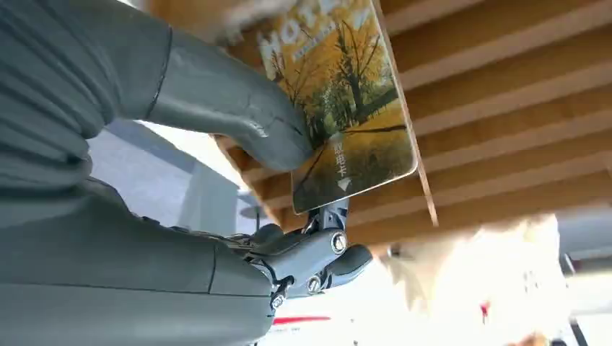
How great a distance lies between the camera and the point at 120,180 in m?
1.957

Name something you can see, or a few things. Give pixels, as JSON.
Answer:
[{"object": "card", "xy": [347, 108]}]

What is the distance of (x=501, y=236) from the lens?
28.28 inches

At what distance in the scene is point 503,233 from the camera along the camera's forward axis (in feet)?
2.370

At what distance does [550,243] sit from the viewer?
81.2 centimetres

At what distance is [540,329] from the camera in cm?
72.4
